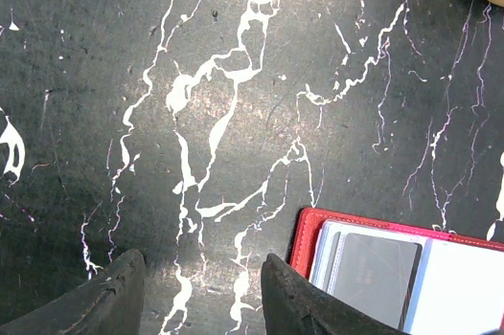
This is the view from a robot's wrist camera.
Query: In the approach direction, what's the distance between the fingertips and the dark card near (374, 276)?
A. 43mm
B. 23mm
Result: A
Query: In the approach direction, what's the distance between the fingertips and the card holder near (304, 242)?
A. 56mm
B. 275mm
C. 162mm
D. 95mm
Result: A
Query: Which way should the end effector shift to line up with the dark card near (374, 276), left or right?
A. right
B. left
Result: A
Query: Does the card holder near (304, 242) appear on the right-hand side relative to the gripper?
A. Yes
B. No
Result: A
